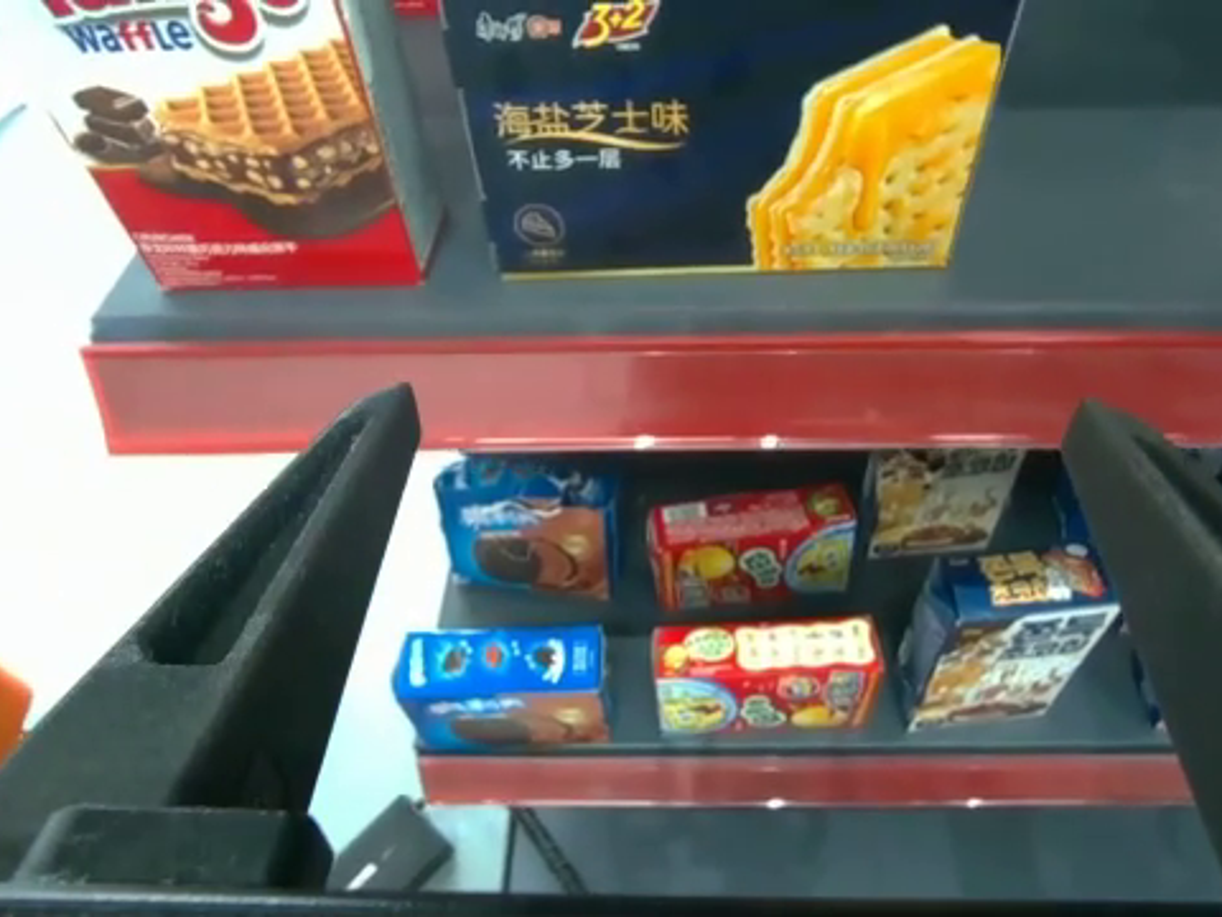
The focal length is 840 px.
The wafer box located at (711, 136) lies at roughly 24 centimetres from the camera.
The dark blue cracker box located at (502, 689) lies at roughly 50 centimetres from the camera.
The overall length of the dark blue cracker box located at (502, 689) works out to 13 centimetres.
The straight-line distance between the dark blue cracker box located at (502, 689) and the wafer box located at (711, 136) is 36 centimetres.
